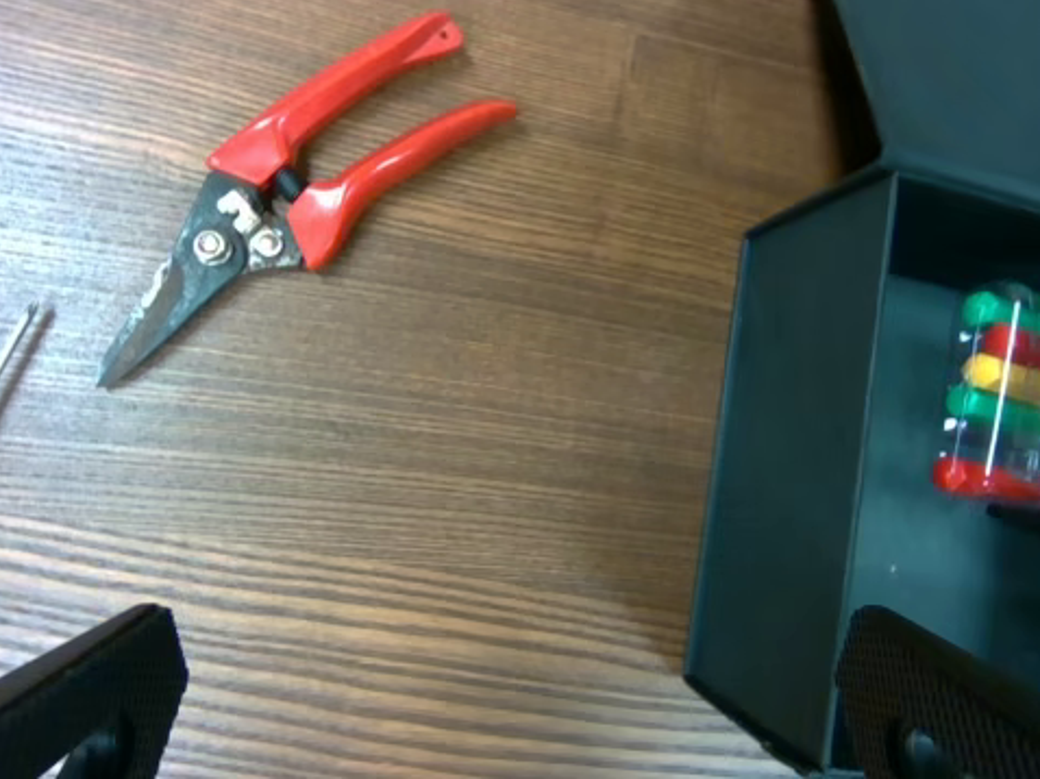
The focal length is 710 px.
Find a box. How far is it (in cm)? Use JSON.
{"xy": [1034, 177], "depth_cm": 22.2}
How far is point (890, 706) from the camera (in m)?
0.084
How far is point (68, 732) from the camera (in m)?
0.072
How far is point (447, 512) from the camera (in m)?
0.257
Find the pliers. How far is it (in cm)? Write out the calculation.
Pixel: (270, 220)
Edge pixels: (227, 140), (323, 263)
Size in the image = √((323 − 227)² + (263 − 140)²) = 156 px
Real size ≈ 5.1 cm
Depth = focal length × real size / size in the image = 710 × 5.1 / 156 = 23.2 cm
